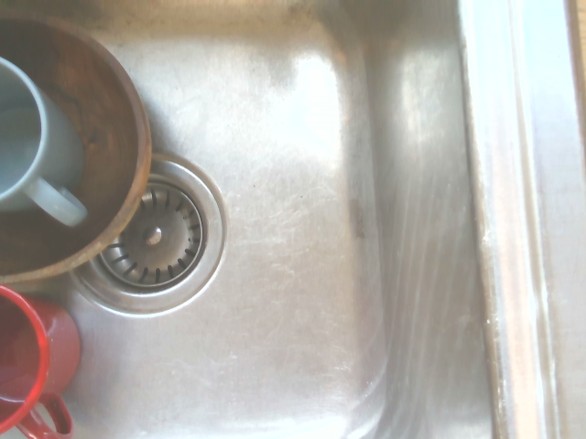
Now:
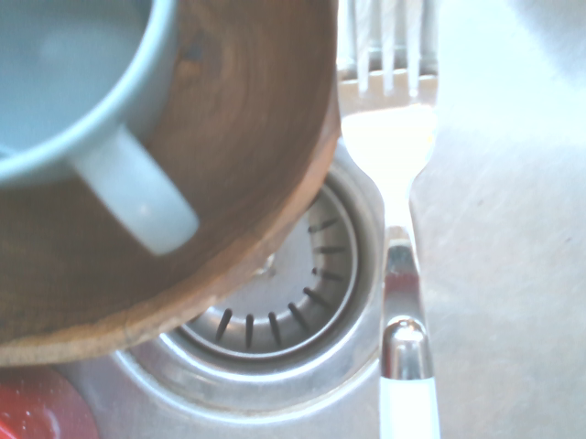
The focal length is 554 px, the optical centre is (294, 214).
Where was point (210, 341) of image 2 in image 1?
[127, 277]
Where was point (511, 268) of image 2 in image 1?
[274, 216]
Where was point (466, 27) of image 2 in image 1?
[230, 100]
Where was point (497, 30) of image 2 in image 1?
[246, 98]
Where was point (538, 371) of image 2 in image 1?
[298, 267]
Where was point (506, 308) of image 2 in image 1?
[275, 237]
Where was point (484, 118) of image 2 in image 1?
[248, 143]
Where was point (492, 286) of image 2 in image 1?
[266, 227]
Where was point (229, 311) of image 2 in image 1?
[134, 261]
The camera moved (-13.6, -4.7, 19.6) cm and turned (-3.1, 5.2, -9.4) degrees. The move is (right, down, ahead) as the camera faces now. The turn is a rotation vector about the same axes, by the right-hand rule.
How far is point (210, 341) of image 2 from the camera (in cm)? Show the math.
Same point in image 1: (127, 277)
Lens distortion: small
Corrected for the turn = (127, 277) rotated by (3.1, -5.2, 9.4) degrees = (65, 215)
Disparity in x = 65 - 210 = -145 px
Pixels from centre = 65 - 294 = -229 px
Depth = (focal length * move right - pixels from centre * move ahead) / disparity = (554 * (-13.6) - (-229) * 19.6) / (-145) = (-7534.4 - (-4488.4)) / (-145) = -3046 / (-145) = 21.0 cm
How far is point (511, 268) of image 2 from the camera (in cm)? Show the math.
Same point in image 1: (274, 216)
Lens distortion: small
Corrected for the turn = (274, 216) rotated by (3.1, -5.2, 9.4) degrees = (226, 179)
Disparity in x = 226 - 511 = -285 px
Pixels from centre = 226 - 294 = -68 px
Depth = (focal length * move right - pixels from centre * move ahead) / disparity = (554 * (-13.6) - (-68) * 19.6) / (-285) = (-7534.4 - (-1332.8)) / (-285) = -6201.6 / (-285) = 21.8 cm
